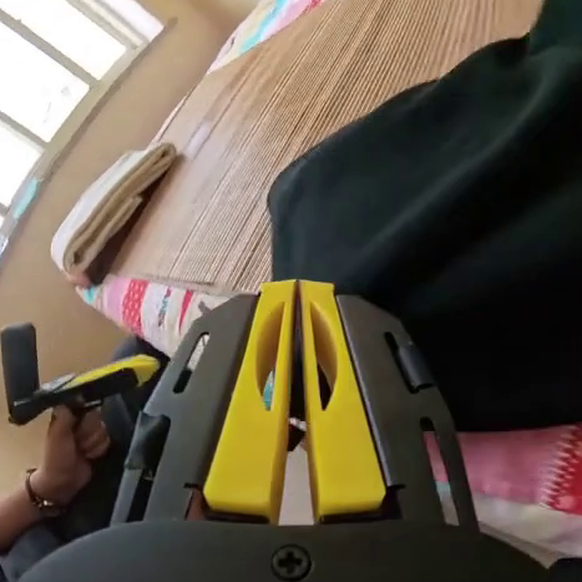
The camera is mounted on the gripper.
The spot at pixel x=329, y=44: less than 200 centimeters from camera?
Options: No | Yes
Yes
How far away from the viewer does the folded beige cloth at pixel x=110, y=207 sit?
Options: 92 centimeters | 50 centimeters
92 centimeters
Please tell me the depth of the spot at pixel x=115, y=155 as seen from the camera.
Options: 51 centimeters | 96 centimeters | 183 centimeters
183 centimeters
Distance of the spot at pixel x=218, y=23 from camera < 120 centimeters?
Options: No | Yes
No
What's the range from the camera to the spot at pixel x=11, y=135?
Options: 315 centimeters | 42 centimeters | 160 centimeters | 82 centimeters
160 centimeters
